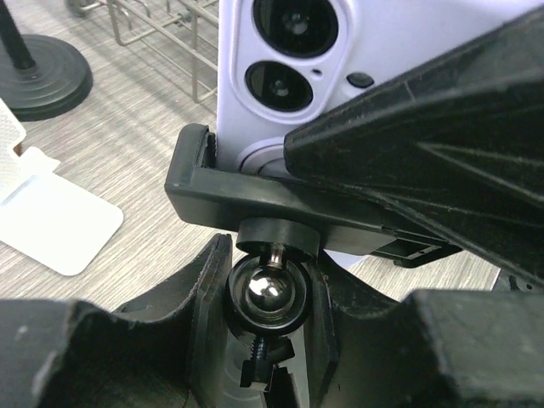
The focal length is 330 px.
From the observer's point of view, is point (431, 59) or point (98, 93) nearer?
point (431, 59)

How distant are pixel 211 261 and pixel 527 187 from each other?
88 mm

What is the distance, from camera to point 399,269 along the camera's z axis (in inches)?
12.54

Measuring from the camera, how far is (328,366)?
7.7 cm

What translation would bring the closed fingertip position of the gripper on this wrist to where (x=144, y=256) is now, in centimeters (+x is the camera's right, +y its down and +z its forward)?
(-10.3, 2.4, 12.6)

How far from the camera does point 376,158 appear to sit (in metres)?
0.08

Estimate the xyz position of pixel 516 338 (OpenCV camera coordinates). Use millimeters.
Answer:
(24, 13, 32)

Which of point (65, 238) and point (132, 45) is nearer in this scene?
point (65, 238)

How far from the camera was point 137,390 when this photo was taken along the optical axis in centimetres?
5.2

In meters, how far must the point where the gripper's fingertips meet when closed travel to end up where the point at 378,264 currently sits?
0.20

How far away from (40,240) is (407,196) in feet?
0.91

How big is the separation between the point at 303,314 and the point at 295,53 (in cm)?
7.3

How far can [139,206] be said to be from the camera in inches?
11.65

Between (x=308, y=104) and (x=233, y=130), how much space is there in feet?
0.08

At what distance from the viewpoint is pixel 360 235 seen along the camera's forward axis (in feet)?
0.35

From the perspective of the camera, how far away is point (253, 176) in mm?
100

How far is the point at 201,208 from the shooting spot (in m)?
0.10

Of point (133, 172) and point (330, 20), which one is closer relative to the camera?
point (330, 20)

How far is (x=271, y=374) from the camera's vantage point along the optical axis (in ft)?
0.33

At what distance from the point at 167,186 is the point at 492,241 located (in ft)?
0.28

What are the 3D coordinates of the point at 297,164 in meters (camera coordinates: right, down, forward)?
(0.007, -0.011, 0.091)

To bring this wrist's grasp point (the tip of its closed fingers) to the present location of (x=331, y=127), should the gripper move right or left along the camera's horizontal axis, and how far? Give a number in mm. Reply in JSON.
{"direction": "right", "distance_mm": 17}

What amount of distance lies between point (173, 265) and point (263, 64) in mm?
233

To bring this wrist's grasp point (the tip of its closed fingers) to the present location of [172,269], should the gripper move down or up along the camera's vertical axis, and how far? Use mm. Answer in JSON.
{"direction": "down", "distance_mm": 34}

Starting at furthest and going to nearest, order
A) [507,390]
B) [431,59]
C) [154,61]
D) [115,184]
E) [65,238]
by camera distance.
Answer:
[154,61], [115,184], [65,238], [431,59], [507,390]

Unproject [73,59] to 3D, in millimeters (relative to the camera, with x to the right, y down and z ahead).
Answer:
(-207, -153, 343)

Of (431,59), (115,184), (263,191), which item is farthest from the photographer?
(115,184)
